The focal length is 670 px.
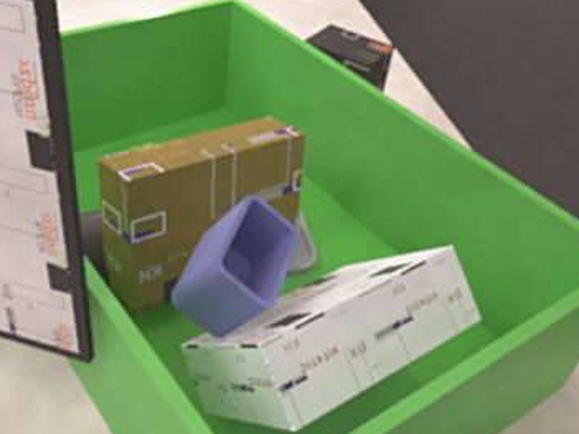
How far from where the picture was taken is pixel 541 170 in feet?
7.687

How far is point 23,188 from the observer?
411mm

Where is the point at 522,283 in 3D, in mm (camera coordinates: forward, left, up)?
(675, -223, -64)

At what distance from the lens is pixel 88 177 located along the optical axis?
844mm

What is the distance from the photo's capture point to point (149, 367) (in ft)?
1.431

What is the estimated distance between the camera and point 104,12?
1.221m

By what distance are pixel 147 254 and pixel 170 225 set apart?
0.035 meters

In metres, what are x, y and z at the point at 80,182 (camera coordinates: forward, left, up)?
(0.834, 0.266, 0.044)

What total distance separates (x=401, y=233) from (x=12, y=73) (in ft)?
1.712

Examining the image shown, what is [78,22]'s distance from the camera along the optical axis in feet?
3.867

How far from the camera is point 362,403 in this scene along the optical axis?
638 millimetres

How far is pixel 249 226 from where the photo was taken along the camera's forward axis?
1.935 feet

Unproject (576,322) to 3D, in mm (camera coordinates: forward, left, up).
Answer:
(561, -228, -85)

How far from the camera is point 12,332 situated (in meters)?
0.512
